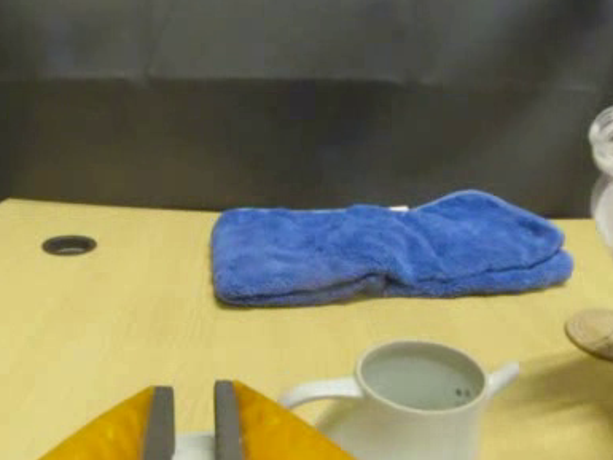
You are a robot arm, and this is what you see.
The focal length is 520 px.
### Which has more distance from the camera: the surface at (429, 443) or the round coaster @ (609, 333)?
The round coaster @ (609, 333) is more distant.

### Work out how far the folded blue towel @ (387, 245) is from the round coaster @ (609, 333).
Estimated: 23.0 cm.

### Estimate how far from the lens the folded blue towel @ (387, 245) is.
About 46.8 cm from the camera.

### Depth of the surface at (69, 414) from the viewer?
It's about 24.8 cm away.

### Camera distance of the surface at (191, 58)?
I'd say 57.0 cm.

